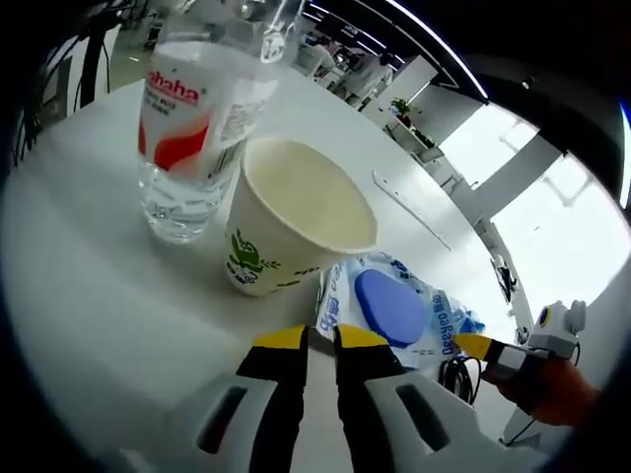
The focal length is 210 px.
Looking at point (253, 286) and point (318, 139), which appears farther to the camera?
point (318, 139)

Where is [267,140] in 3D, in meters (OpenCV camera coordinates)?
(-0.026, -0.046, 0.092)

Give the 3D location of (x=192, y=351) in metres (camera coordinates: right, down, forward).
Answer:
(-0.073, 0.066, 0.087)

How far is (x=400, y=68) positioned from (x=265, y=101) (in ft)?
21.091

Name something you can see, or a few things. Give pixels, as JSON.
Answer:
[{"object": "water bottle", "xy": [191, 120]}, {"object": "white table", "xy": [108, 286]}, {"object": "paper cup", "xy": [292, 216]}]

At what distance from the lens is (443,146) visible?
3593mm

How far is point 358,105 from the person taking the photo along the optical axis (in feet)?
8.151

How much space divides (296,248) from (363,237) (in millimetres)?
39

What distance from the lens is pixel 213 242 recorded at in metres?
0.132

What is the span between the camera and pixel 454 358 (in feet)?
0.684

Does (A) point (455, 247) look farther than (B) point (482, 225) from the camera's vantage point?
No

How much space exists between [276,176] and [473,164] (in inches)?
157.26

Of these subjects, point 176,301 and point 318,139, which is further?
point 318,139

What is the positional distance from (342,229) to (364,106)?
10.324ft

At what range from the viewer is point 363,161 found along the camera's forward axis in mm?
399

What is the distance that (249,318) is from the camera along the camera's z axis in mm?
119

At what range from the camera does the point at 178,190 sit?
0.077 m

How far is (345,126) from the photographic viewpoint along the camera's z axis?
487mm
